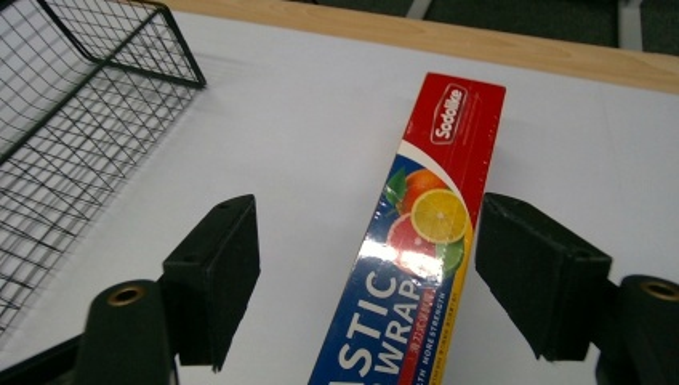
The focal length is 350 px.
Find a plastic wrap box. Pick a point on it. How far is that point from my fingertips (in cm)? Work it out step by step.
Where the fingertips would meet: pixel (366, 212), depth ≈ 11.2 cm
Plastic wrap box: pixel (417, 241), depth ≈ 17.3 cm
Forward = object depth - fingertip depth = 17.3 - 11.2 = 6.1 cm
Right of the fingertips ≈ 3.0 cm
Down from the fingertips ≈ 1.8 cm
Straight-line distance = √(forward² + right² + down²) = √(6.1² + 3.0² + 1.8²) = 7.0 cm
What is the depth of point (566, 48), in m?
0.330
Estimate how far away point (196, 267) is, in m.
0.064
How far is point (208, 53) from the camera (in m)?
0.347
